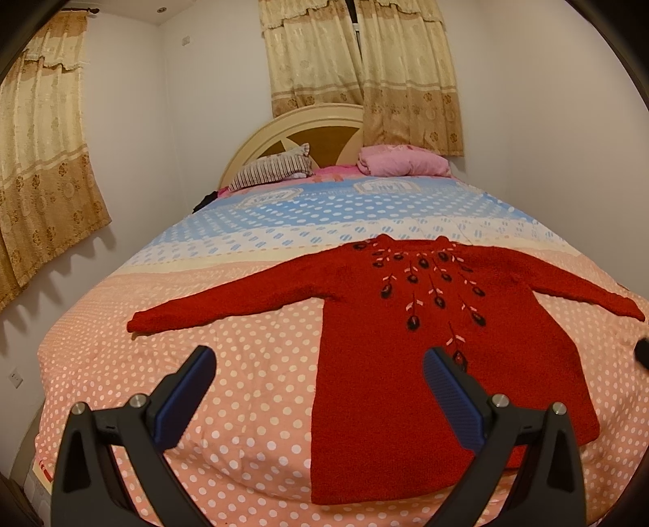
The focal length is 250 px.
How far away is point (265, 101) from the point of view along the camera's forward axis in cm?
161.2

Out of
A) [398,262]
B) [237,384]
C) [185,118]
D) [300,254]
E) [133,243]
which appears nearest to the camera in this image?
[237,384]

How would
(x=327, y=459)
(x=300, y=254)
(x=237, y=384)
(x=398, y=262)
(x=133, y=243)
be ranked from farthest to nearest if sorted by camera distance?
(x=133, y=243)
(x=300, y=254)
(x=398, y=262)
(x=237, y=384)
(x=327, y=459)

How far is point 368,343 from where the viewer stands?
294 millimetres

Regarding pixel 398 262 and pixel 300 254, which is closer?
pixel 398 262

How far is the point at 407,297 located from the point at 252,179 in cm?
154.8

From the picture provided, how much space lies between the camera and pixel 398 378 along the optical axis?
24.3cm

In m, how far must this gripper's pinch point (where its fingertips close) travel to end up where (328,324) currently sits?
0.21

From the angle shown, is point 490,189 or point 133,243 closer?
point 133,243

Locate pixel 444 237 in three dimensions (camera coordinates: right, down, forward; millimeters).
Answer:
(300, -94, 525)

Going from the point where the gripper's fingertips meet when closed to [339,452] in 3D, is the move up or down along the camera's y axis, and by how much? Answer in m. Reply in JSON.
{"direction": "down", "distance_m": 0.127}

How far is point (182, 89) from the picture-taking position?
1.55 meters

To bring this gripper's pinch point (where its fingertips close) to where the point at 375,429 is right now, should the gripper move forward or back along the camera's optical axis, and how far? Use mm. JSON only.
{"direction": "forward", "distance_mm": 69}

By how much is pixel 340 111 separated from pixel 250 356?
6.124ft

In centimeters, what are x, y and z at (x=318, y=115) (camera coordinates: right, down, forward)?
(1.1, -123.1, 160.1)

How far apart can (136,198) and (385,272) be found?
6.480ft

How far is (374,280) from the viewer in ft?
1.34

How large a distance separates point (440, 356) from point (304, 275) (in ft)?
1.25

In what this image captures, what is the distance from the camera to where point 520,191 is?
60.13 inches

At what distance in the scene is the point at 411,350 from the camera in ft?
0.89

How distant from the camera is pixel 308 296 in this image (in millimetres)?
409

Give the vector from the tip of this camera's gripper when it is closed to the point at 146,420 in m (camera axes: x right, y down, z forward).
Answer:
(-0.054, 0.011, -0.075)

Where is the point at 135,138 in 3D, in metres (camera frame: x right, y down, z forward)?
(-1.478, -1.137, 1.382)

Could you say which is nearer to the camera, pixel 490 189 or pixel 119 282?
pixel 119 282

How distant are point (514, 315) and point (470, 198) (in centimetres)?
77.5

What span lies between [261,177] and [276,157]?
0.20 m

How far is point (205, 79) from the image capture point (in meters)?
1.51
